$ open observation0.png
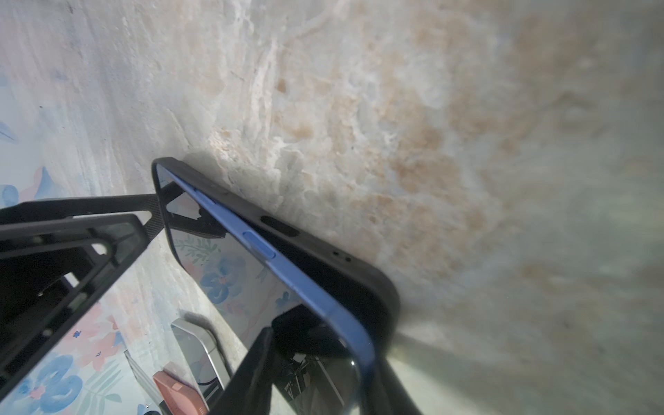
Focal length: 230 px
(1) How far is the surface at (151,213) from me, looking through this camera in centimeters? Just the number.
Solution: 15.5
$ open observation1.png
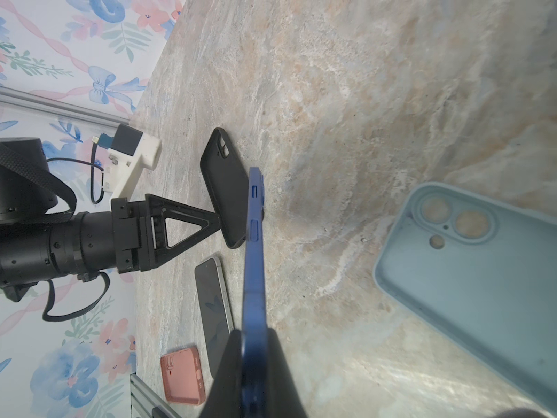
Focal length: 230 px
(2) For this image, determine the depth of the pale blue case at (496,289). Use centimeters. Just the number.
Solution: 13.9
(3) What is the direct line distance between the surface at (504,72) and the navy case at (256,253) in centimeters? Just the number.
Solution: 16.1
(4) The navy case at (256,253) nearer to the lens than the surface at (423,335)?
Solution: yes
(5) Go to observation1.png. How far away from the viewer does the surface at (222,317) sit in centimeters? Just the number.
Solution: 29.8
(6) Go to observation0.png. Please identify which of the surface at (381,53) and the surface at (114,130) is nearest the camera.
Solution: surface at (381,53)
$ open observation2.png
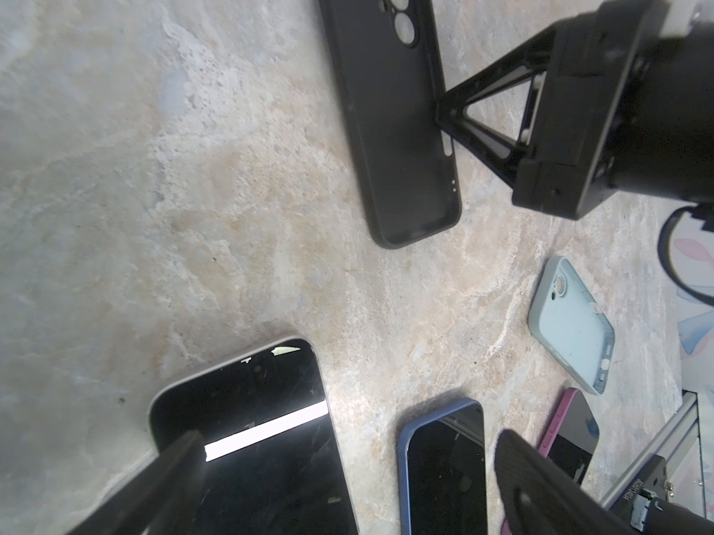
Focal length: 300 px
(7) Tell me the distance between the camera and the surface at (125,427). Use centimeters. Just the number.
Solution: 11.2
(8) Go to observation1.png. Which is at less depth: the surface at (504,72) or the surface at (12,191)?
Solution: surface at (504,72)
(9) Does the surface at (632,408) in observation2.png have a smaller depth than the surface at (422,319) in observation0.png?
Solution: no
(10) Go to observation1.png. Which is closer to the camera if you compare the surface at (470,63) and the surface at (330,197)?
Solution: surface at (470,63)
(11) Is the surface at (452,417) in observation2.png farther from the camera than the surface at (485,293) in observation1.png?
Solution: yes
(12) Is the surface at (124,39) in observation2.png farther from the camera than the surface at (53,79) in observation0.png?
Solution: no
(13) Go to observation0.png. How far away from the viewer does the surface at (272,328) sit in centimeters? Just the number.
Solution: 9.8
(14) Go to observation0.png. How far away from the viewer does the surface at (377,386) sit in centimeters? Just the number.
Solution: 6.4
